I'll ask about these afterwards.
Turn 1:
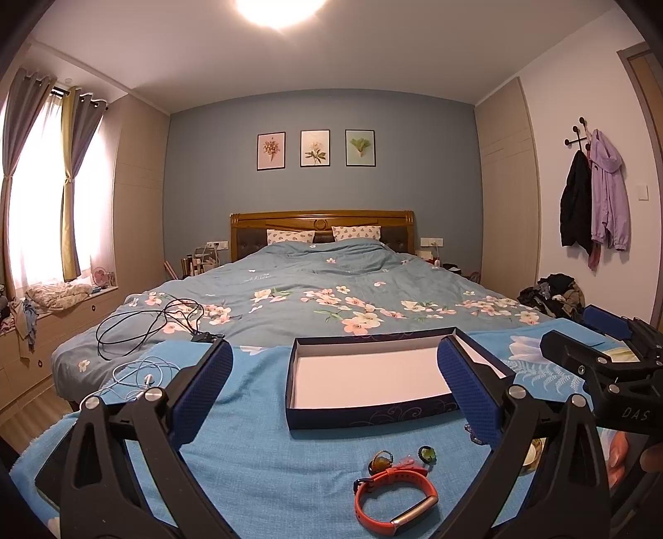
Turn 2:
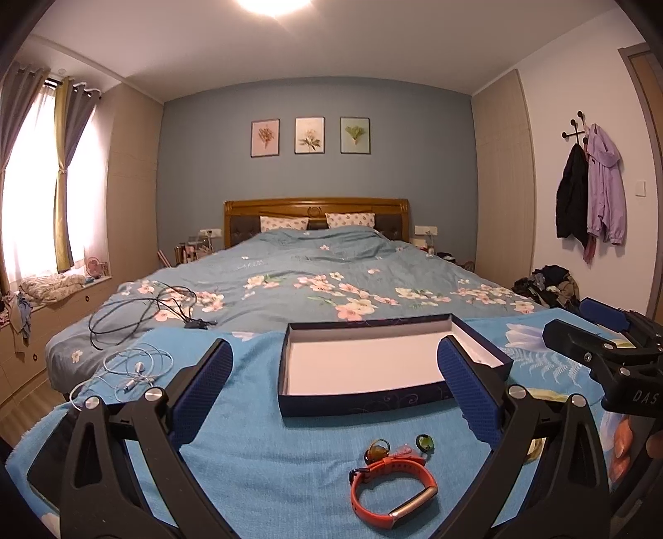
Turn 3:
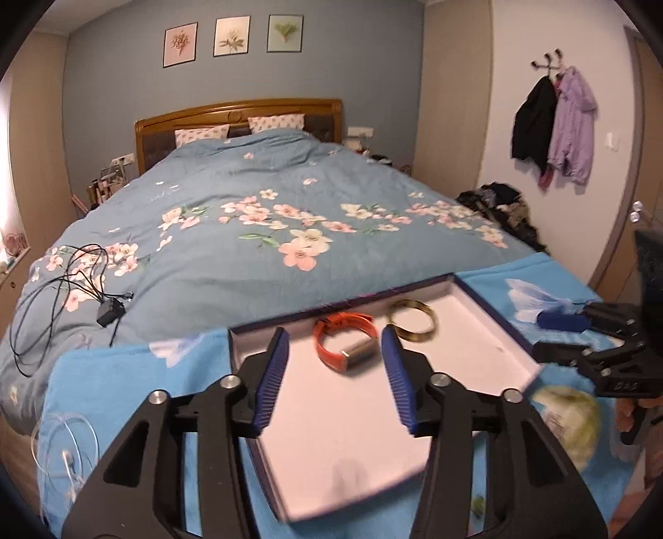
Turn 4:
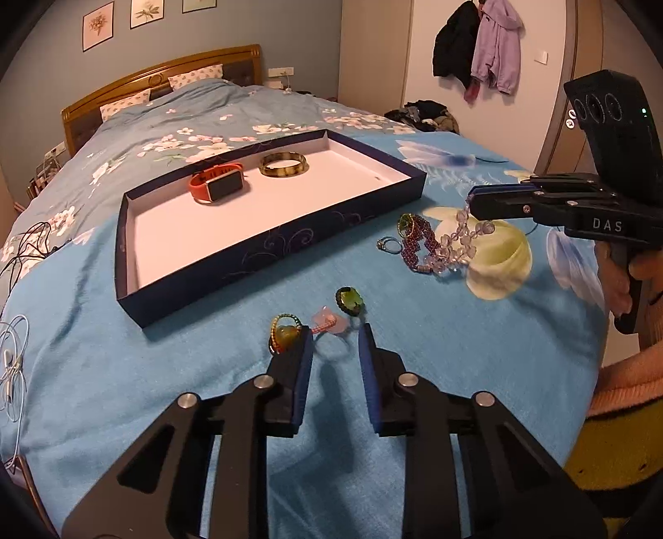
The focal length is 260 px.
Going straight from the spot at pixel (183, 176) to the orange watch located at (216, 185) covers seven centimetres.
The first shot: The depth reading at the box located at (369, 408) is twenty-four centimetres.
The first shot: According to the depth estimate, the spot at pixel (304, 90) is two hundred twenty-four centimetres from the camera.
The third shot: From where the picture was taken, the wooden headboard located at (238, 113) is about one hundred sixty-seven centimetres away.
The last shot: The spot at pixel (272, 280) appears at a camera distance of eighteen centimetres.
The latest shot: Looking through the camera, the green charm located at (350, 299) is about sixteen centimetres away.
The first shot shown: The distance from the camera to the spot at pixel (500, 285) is two hundred sixteen centimetres.
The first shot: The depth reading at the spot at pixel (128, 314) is seventy-one centimetres.
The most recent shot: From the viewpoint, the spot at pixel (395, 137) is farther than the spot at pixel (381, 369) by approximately thirty-four centimetres.
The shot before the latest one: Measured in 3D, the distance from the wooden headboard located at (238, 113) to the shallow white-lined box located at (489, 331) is two hundred fourteen centimetres.
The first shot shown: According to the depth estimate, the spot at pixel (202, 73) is one hundred sixty-one centimetres from the camera.
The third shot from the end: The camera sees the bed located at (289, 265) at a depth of one hundred fourteen centimetres.
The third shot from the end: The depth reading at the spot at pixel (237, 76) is one hundred ninety-four centimetres.
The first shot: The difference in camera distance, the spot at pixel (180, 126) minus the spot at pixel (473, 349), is one hundred eighty-nine centimetres.
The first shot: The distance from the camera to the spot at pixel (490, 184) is two hundred twenty-three centimetres.
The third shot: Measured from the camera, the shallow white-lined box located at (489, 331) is twenty-eight centimetres away.
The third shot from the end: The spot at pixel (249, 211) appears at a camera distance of two hundred thirty-two centimetres.
